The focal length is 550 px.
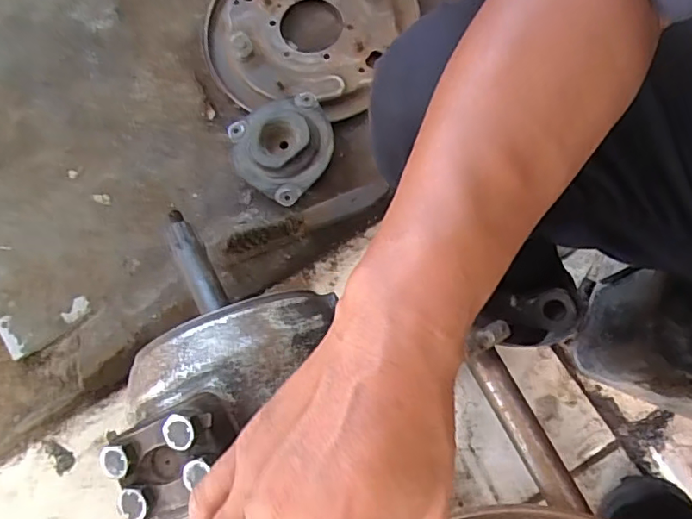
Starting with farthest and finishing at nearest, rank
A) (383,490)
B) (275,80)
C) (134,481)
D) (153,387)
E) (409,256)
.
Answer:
(275,80) > (153,387) > (134,481) > (409,256) > (383,490)

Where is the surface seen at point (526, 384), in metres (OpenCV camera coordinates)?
(0.229, 0.159, 0.682)

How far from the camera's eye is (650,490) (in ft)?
1.967

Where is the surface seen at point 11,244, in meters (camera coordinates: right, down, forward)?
(-0.449, -0.020, 0.743)

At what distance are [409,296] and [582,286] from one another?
1.879 ft

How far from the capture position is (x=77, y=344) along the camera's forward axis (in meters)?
0.698

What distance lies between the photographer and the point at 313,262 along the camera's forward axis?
28.87 inches

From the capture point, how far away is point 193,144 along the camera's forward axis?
76.4 centimetres

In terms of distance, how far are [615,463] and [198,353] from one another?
56.1 cm

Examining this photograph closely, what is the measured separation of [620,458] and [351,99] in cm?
58.0

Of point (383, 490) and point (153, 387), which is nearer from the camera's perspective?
point (383, 490)

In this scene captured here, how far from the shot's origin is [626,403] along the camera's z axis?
67.1 cm

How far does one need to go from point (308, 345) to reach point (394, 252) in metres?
0.148

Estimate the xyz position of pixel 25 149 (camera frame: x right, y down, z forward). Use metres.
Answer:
(-0.446, -0.153, 0.772)

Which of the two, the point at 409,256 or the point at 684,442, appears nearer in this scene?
the point at 409,256

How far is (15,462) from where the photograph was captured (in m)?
0.684

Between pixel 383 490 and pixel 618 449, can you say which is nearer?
pixel 383 490

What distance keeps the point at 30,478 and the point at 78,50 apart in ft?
1.963

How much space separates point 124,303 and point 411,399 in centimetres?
59.6

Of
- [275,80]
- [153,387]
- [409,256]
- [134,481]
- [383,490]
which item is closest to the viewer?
[383,490]

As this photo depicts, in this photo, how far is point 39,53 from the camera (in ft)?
2.671

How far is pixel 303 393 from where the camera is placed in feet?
0.707

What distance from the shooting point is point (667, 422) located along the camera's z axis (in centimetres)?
66.1
